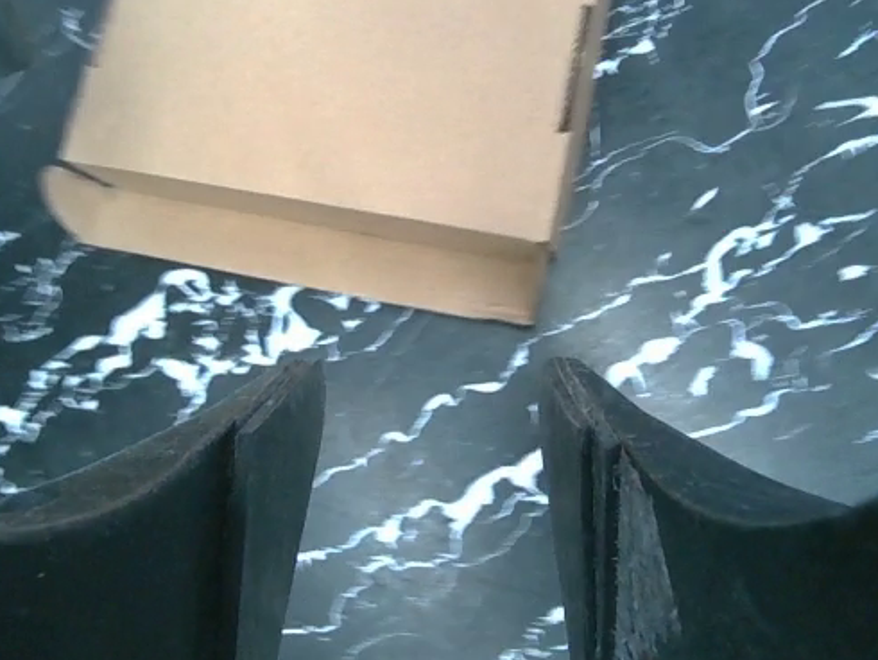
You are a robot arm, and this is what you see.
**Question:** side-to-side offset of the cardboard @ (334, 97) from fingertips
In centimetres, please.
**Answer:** Left: 4 centimetres.

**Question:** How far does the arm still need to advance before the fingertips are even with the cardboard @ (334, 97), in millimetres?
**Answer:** 145 millimetres.

